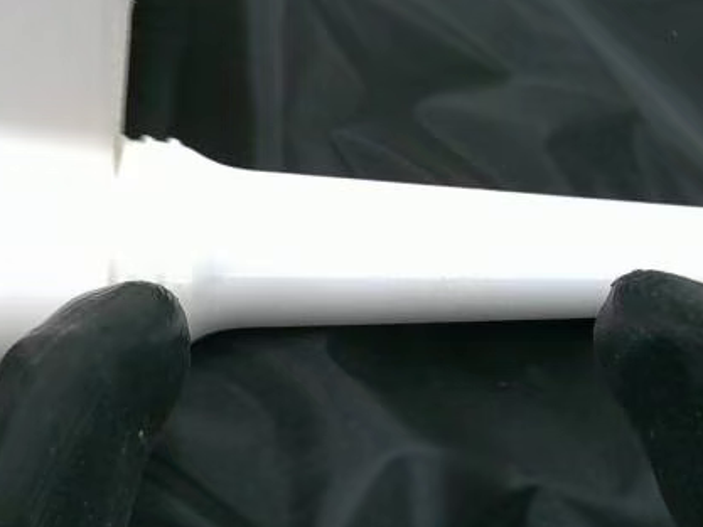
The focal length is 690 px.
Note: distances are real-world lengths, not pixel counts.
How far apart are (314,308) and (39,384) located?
78 millimetres

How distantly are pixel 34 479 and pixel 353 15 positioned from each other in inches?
9.97

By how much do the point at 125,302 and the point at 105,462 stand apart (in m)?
0.022

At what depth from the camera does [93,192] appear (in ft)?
0.383

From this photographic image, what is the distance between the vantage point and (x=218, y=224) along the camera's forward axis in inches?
5.01

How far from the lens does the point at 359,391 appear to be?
14.3 cm

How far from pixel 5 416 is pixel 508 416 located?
4.50 inches

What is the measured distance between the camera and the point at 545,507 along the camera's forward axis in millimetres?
146

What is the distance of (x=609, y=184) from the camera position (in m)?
0.226

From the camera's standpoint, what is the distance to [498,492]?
142mm

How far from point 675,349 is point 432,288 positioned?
69 millimetres

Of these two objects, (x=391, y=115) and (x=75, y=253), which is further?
(x=391, y=115)

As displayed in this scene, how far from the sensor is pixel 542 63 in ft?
0.951

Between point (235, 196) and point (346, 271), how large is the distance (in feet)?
0.089

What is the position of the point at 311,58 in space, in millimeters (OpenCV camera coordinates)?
(-15, -73, 242)

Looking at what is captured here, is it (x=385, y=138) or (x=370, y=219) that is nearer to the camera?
(x=370, y=219)

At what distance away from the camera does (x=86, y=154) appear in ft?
0.380

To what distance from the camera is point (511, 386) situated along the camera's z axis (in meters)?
0.157

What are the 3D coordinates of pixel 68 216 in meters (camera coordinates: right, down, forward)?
(-0.048, -0.008, 0.114)

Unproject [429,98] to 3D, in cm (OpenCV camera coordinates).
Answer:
(2.7, -5.8, 24.0)

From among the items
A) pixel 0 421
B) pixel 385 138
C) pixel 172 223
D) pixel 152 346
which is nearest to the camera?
pixel 0 421

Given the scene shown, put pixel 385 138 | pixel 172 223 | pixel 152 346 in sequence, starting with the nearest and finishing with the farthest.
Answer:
pixel 152 346, pixel 172 223, pixel 385 138
